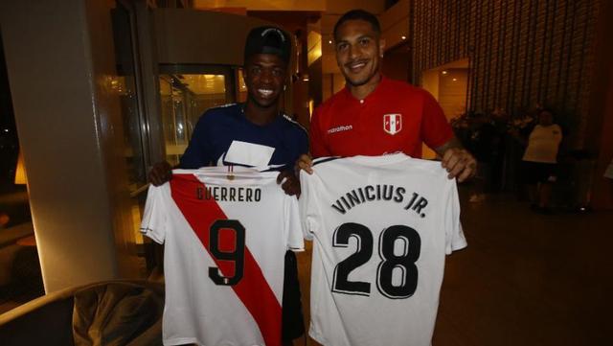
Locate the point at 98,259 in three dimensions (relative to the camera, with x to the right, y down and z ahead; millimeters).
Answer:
(-1510, 625, 2475)

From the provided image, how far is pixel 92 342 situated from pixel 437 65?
40.0ft

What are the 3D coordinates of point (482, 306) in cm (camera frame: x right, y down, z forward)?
(157, 119, 304)

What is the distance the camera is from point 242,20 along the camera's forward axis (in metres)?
5.56

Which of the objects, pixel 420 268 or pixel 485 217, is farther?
pixel 485 217

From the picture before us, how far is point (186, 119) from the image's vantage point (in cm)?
572

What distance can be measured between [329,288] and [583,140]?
6874 mm

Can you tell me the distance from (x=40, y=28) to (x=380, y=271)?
260cm

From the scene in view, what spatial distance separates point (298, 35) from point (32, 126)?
15.3 metres

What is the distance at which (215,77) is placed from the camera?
550cm

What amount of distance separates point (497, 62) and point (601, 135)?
3317mm

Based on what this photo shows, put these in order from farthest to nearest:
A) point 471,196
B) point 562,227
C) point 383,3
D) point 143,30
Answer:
point 383,3 > point 471,196 > point 562,227 > point 143,30

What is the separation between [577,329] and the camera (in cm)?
267

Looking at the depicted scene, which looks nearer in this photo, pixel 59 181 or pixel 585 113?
pixel 59 181

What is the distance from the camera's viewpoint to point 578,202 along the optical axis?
237 inches

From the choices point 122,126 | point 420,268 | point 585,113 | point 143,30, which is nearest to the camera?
point 420,268

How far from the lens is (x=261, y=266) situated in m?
1.80

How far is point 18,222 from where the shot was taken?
3.33 m

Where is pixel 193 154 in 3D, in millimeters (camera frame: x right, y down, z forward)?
(-659, -107, 1999)

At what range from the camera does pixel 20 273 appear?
3289mm

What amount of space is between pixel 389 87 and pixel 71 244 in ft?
7.91

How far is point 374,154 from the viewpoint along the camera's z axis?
1.77 meters

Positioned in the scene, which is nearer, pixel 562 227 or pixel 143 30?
pixel 143 30
